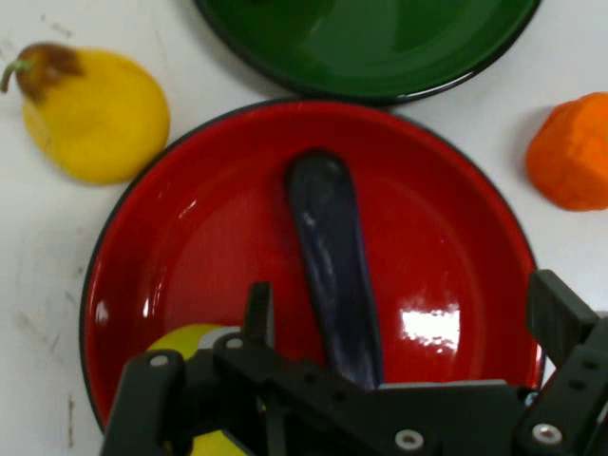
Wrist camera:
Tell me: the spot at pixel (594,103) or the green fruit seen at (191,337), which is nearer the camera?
The green fruit seen at (191,337) sits closer.
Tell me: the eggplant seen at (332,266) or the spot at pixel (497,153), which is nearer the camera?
The eggplant seen at (332,266) sits closer.
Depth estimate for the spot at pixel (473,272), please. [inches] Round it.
It's about 13in away.
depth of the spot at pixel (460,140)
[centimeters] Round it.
Estimated at 34cm.
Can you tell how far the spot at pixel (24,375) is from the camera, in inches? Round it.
I'd estimate 12in.
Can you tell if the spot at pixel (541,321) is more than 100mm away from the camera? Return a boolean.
True
